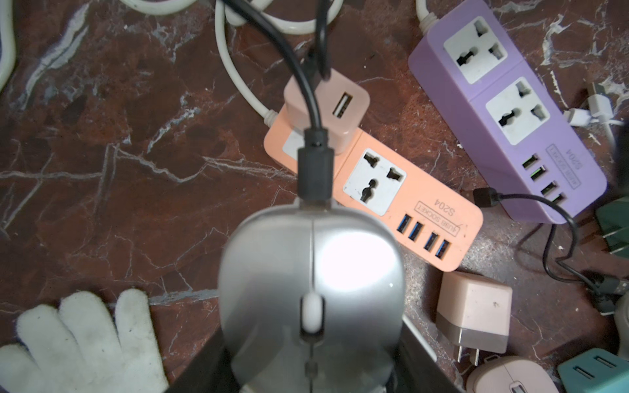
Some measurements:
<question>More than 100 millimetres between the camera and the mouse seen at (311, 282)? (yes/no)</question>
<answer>no</answer>
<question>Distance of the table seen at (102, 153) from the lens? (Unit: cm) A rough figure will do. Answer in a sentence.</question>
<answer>Along the camera's viewing axis, the table seen at (102, 153) is 19 centimetres out.</answer>
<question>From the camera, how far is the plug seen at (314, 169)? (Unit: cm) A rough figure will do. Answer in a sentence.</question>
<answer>The z-distance from the camera to the plug seen at (314, 169) is 6 centimetres.</answer>
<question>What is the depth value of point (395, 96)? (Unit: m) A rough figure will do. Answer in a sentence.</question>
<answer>Point (395, 96) appears at a camera distance of 0.18 metres.</answer>
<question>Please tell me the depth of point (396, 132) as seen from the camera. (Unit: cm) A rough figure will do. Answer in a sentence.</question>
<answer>The distance between the lens and point (396, 132) is 18 centimetres.</answer>
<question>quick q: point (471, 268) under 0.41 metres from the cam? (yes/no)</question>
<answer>yes</answer>
